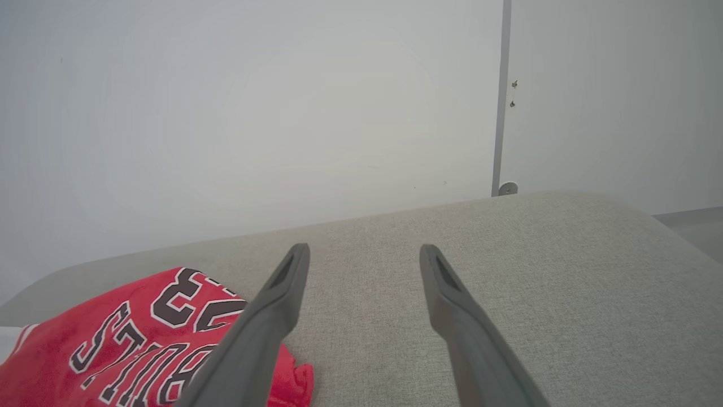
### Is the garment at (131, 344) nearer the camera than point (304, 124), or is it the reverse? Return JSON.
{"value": "garment at (131, 344)"}

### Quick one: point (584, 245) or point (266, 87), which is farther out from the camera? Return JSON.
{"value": "point (266, 87)"}

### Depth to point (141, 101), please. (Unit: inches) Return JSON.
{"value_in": 19.7}

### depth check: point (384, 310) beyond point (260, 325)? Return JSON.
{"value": true}

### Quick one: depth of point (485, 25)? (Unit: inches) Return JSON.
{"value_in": 17.9}

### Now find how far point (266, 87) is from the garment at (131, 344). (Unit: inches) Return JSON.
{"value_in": 16.5}

